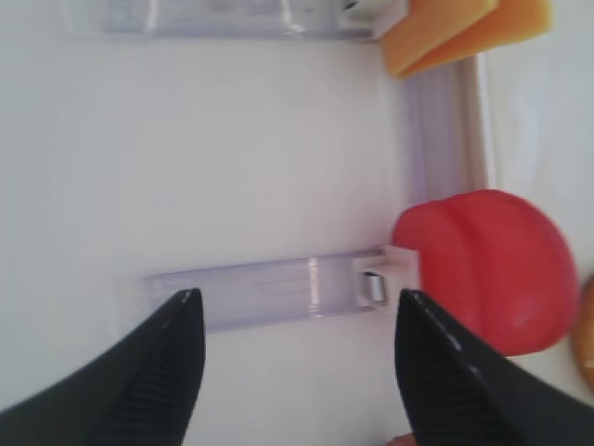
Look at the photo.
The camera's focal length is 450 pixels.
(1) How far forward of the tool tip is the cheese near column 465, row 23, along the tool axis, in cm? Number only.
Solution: 9.0
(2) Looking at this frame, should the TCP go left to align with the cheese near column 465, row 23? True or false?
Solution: false
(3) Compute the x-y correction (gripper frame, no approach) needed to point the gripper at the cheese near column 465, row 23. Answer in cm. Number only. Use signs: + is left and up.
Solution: [-6.5, 7.0]
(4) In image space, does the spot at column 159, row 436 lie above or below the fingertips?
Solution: below
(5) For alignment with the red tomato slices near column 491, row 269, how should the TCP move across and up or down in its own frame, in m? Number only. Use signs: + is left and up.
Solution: [-0.084, -0.030]
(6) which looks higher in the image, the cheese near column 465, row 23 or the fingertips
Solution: the cheese near column 465, row 23
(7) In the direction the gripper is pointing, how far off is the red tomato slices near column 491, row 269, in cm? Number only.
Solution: 7.3
